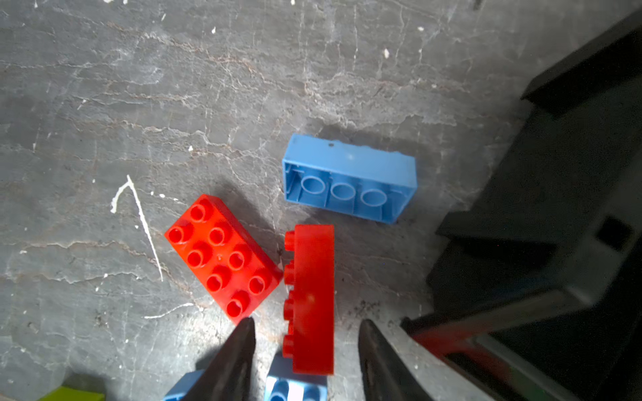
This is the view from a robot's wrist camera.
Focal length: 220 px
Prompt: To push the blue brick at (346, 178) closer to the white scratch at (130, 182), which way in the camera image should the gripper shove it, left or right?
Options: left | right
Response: left

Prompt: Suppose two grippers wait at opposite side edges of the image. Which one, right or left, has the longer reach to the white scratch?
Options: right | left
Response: right

